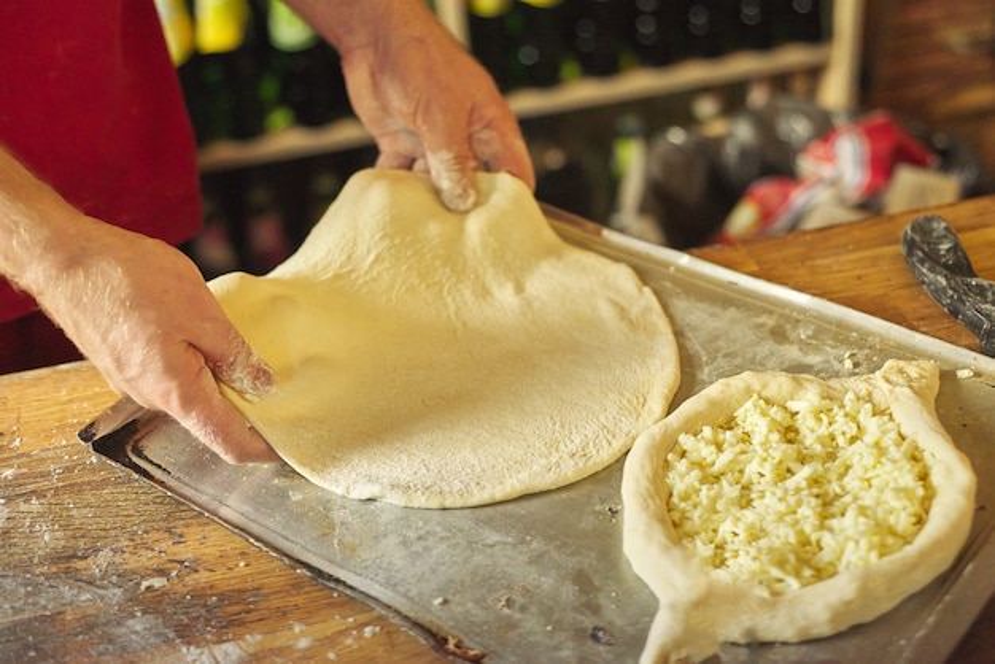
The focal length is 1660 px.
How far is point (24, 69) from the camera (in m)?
1.10
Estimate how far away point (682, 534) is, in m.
0.89
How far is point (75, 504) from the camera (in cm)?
97.4
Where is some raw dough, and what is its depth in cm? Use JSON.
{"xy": [450, 348], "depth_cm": 105.1}
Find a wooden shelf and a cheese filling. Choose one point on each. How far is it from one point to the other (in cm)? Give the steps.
Wooden shelf: pixel (538, 102), depth ≈ 179.4 cm
Cheese filling: pixel (798, 491), depth ≈ 88.9 cm
Difference across the image ≈ 35.5 cm
Depth difference = 179.4 - 88.9 = 90.5 cm
Total distance = √(difference across the image² + depth difference²) = √(35.5² + 90.5²) = 97.2 cm
